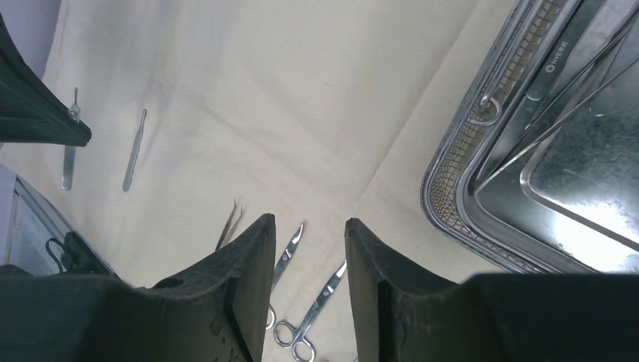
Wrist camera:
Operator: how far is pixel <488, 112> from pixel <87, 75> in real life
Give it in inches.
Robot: Somewhere around 21.6 in.
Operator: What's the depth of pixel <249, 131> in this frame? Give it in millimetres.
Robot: About 342 mm.
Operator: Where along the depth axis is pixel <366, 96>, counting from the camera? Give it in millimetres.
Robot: 278 mm or so.
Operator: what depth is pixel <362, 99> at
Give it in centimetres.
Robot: Its depth is about 27.9 cm.
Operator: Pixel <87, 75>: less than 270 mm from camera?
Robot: no
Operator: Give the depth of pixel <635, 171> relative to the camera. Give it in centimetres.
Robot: The camera is 19.6 cm from pixel <635, 171>.
